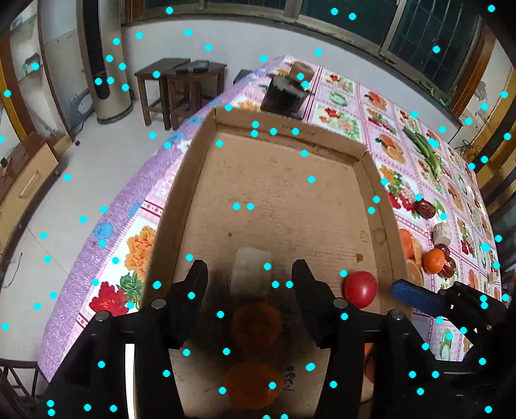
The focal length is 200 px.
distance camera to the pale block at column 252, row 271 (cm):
12.7
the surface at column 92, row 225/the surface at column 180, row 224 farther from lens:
surface at column 92, row 225
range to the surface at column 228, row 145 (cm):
22.4
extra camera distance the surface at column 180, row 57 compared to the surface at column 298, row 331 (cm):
102.8
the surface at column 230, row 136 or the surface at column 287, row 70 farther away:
surface at column 287, row 70
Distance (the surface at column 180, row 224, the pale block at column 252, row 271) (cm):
6.9
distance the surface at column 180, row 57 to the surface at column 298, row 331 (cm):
175.7
